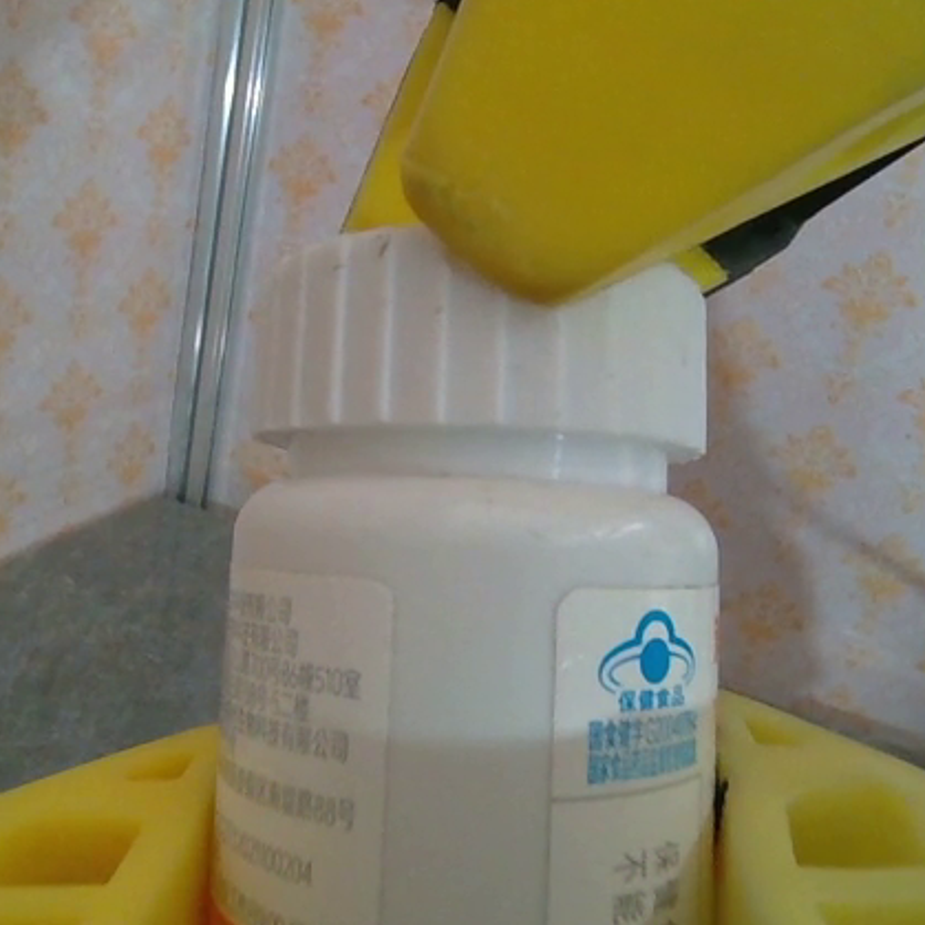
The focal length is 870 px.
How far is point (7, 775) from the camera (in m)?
0.40
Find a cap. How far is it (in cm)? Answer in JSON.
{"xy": [383, 332], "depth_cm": 6.4}
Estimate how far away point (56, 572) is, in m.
0.57
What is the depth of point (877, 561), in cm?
61.9
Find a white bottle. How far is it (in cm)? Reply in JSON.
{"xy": [471, 681], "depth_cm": 5.9}
